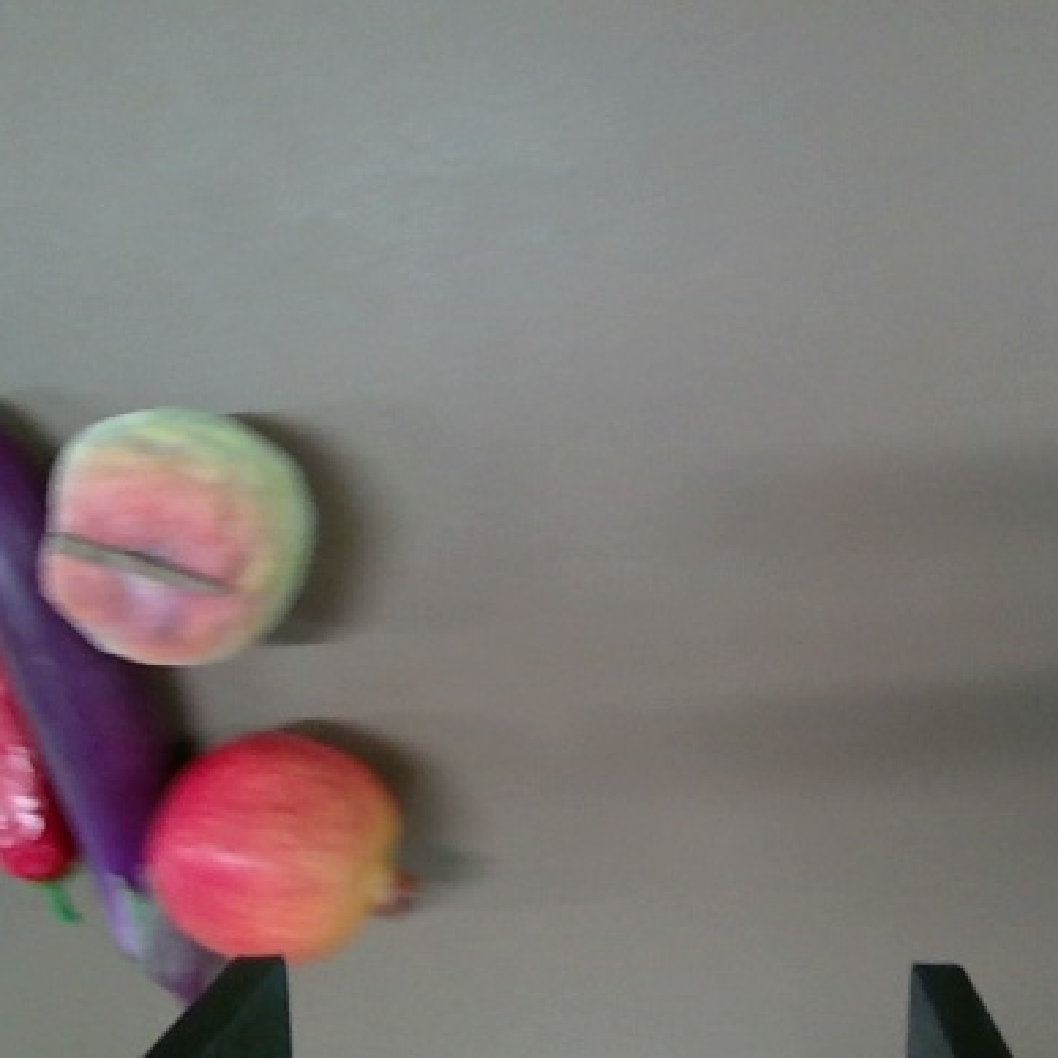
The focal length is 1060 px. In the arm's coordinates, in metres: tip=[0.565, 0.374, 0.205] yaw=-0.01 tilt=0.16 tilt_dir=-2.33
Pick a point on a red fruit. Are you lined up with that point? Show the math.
Red fruit: pixel (274, 838)
Spot straight below the gripper: (707, 636)
Gap right in the image ≈ -0.131 m
Gap up in the image ≈ -0.051 m
Image right, in the arm's axes = (cos(yaw), sin(yaw)) = (cos(-0.01), sin(-0.01)) = (1.000, -0.010)
Image up, in the arm's axes = (-sin(yaw), cos(yaw)) = (0.010, 1.000)
Move = gap right × image right + gap up × image up = -0.131 × (1.000, -0.010) + (-0.051) × (0.010, 1.000) = (-0.132, -0.050) m
Target = tip + move = (0.565, 0.374) + (-0.132, -0.050) = (0.433, 0.324) m
Length of the move = √((-0.132)² + (-0.050)²) = 0.141 m
Lined up (within 0.02 m)? 0.141 ≥ 0.02, so no
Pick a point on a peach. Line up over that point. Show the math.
Peach: pixel (175, 546)
Spot straight below the gripper: (707, 636)
Gap right in the image ≈ -0.149 m
Gap up in the image ≈ 0.043 m
Image right, in the arm's axes = (cos(yaw), sin(yaw)) = (cos(-0.01), sin(-0.01)) = (1.000, -0.010)
Image up, in the arm's axes = (-sin(yaw), cos(yaw)) = (0.010, 1.000)
Move = gap right × image right + gap up × image up = -0.149 × (1.000, -0.010) + 0.043 × (0.010, 1.000) = (-0.149, 0.044) m
Target = tip + move = (0.565, 0.374) + (-0.149, 0.044) = (0.416, 0.418) m
Length of the move = √((-0.149)² + 0.044²) = 0.155 m
Lined up already (within 0.02 m)? 0.155 ≥ 0.02, so no
